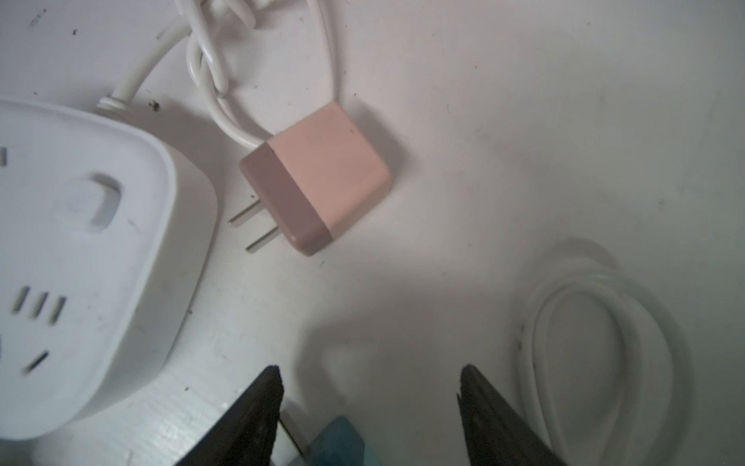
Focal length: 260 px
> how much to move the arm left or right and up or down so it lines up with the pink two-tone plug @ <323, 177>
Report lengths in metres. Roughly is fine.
0.02 m to the left / 0.06 m up
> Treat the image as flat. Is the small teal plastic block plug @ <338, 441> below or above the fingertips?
below
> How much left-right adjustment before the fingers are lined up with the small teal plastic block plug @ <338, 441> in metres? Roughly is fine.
0.01 m to the left
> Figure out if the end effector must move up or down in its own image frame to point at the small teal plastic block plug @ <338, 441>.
down
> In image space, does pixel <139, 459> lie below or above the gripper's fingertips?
below
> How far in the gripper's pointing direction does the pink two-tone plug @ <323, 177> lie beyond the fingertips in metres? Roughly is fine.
0.03 m
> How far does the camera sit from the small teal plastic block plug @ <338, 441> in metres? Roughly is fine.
0.10 m
